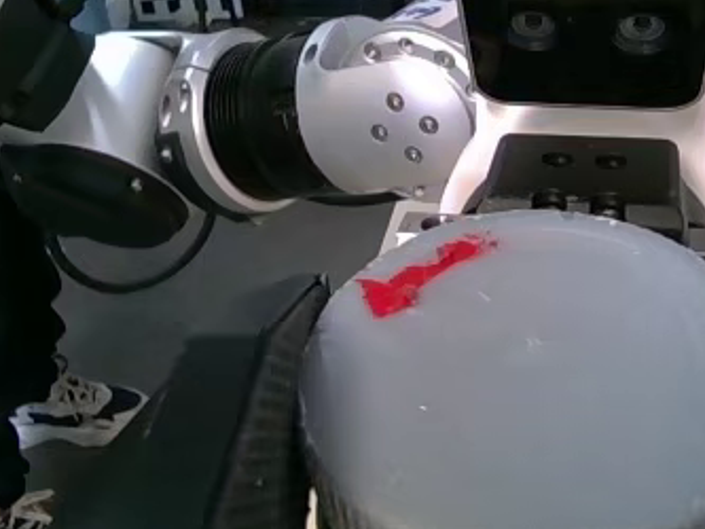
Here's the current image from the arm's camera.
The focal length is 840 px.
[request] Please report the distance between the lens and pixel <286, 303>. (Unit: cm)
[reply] 9 cm.
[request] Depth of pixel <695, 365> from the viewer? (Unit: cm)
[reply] 8 cm.
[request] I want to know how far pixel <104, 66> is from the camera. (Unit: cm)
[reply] 30 cm.
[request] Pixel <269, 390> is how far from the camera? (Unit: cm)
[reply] 8 cm.
